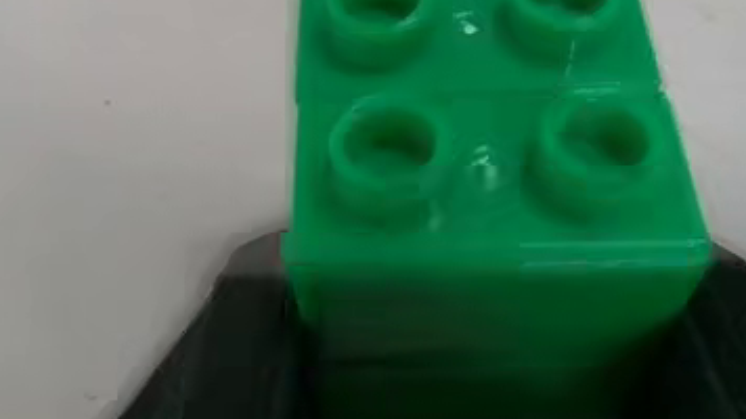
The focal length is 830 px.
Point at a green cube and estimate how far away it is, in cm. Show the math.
Location: (495, 239)
Edge pixels: (294, 198), (690, 184)
Span in the image = √((690 - 294)² + (198 - 184)²) = 396 px
Physical span ≈ 3.4 cm
Depth = focal length × physical span / span in the image = 830 × 3.4 / 396 = 7.1 cm
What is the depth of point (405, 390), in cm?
8.5
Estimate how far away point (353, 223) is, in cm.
6.9
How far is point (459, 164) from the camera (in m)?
0.072
